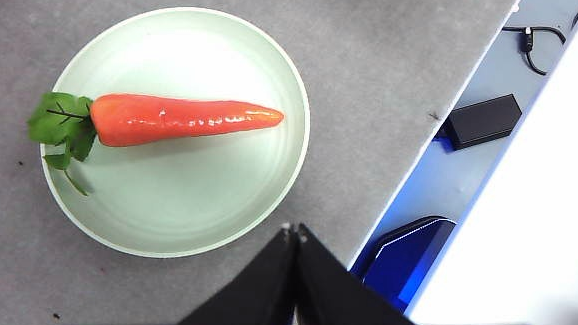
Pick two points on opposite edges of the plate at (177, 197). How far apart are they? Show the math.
Real span ≈ 19.4 cm
Edges: (161, 256), (195, 8)
Span in pixels = √((195 − 161)² + (256 − 8)²) = 250 px
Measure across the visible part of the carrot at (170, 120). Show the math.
Real span ≈ 13.5 cm
Edges: (92, 120), (281, 120)
Span in pixels = 281 − 92 = 189 px
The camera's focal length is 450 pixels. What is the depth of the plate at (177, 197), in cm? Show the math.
Depth = focal length × real span ÷ span in pixels = 450 × 19.4 ÷ 250 = 34.9 cm
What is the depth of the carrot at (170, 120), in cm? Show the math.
Depth = focal length × real span ÷ span in pixels = 450 × 13.5 ÷ 189 = 32.1 cm
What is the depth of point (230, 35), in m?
0.369
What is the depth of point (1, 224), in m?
0.347
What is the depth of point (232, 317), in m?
0.081
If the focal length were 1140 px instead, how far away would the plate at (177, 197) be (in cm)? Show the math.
Depth = focal length × real span ÷ span in pixels = 1140 × 19.4 ÷ 250 = 88.5 cm
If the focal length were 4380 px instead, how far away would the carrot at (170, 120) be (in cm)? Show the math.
Depth = focal length × real span ÷ span in pixels = 4380 × 13.5 ÷ 189 = 312.9 cm
